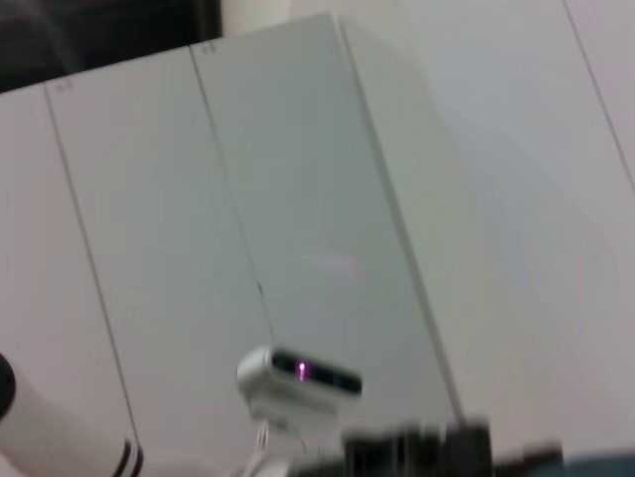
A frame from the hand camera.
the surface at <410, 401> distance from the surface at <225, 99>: 82 centimetres
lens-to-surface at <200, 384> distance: 136 centimetres
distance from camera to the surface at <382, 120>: 127 centimetres
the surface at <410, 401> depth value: 137 centimetres
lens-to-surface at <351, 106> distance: 142 centimetres
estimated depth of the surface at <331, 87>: 143 centimetres
